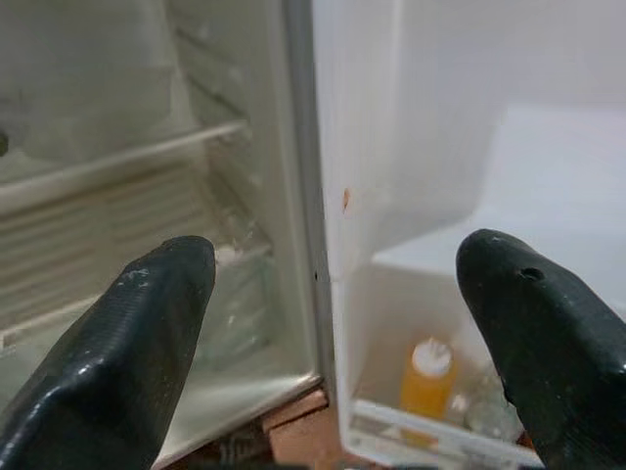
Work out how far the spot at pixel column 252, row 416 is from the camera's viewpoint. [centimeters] 60.6 centimeters
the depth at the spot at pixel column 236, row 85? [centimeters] 43.1 centimeters
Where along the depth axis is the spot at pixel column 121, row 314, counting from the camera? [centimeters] 6.2 centimeters
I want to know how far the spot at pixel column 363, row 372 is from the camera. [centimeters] 44.4 centimeters
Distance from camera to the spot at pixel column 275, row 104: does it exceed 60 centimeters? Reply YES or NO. NO
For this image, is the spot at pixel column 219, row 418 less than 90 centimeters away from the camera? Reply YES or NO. YES
